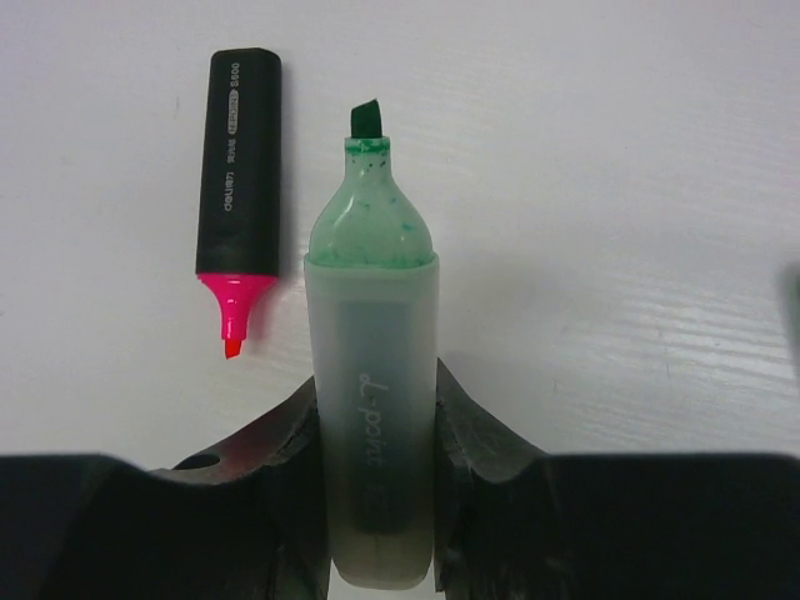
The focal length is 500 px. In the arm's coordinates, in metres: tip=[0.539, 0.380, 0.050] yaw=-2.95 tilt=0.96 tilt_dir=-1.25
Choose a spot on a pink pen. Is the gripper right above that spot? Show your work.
Pink pen: at (238, 265)
Spot straight below the gripper: (393, 365)
Offset right in the picture ≈ -0.046 m
Offset up in the picture ≈ 0.031 m
Picture right, in the arm's axes = (cos(yaw), sin(yaw)) = (cos(-2.95), sin(-2.95)) = (-0.982, -0.190)
Picture up, in the arm's axes = (-sin(yaw), cos(yaw)) = (0.190, -0.982)
Move = offset right × picture right + offset up × picture up = -0.046 × (-0.982, -0.190) + 0.031 × (0.190, -0.982) = (0.051, -0.022) m
Goal = tip + move = (0.539, 0.380) + (0.051, -0.022) = (0.590, 0.358) m
Length of the move = √(0.051² + (-0.022)²) = 0.056 m
Lined up (within 0.02 m)? 0.056 ≥ 0.02, so no
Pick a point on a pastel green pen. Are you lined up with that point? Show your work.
Pastel green pen: at (370, 259)
Spot straight below the gripper: (393, 365)
Offset right in the picture ≈ 0.012 m, ignoring height (the point only appears left of the landing spot because of the viewpoint)
Offset up in the picture ≈ 0.021 m
Picture right, in the arm's axes = (cos(yaw), sin(yaw)) = (cos(-2.95), sin(-2.95)) = (-0.982, -0.190)
Picture up, in the arm's axes = (-sin(yaw), cos(yaw)) = (0.190, -0.982)
Move = offset right × picture right + offset up × picture up = 0.012 × (-0.982, -0.190) + 0.021 × (0.190, -0.982) = (-0.008, -0.023) m
Goal = tip + move = (0.539, 0.380) + (-0.008, -0.023) = (0.531, 0.357) m
Length of the move = √((-0.008)² + (-0.023)²) = 0.024 m
Lined up (within 0.02 m)? 0.024 ≥ 0.02, so no
